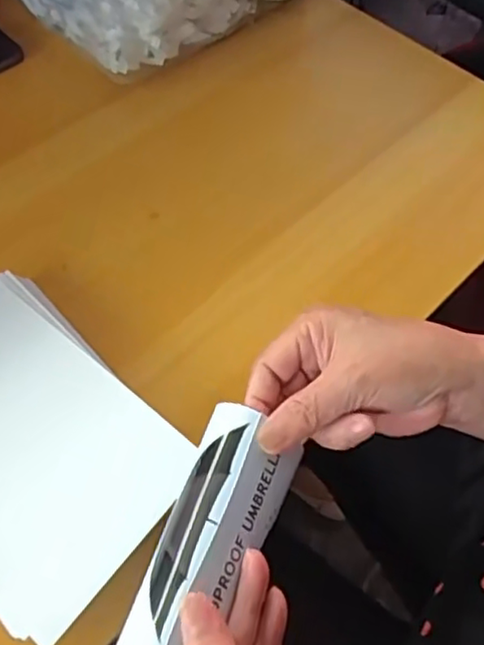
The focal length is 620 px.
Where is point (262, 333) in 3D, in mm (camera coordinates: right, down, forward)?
(14, 7, 450)

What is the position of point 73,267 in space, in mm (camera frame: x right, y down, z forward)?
(-122, -40, 443)

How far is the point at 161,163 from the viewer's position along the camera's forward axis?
498 millimetres

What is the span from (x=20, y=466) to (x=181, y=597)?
5.25 inches

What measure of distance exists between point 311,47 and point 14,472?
1.538ft

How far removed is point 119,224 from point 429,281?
0.234 meters

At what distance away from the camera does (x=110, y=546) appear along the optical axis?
34.2cm

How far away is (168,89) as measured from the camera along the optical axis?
1.733 ft

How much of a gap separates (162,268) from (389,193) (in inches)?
8.01

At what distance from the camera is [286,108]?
55.7 centimetres

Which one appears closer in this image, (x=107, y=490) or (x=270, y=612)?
(x=270, y=612)

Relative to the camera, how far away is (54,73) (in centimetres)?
52.9

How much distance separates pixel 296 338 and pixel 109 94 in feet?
1.009

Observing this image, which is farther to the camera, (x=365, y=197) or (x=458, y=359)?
(x=365, y=197)

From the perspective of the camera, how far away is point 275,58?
22.84 inches

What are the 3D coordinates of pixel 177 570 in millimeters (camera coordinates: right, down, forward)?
(-29, 108, 289)

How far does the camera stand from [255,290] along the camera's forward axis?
1.500 ft

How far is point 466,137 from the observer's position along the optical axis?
551mm

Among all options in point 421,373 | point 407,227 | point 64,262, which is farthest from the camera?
point 407,227

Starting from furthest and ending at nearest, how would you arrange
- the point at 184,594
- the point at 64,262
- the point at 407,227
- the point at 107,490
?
1. the point at 407,227
2. the point at 64,262
3. the point at 107,490
4. the point at 184,594

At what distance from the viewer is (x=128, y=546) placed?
0.343m

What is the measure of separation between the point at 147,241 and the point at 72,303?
0.072 m

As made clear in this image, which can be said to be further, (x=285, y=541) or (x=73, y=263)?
(x=285, y=541)
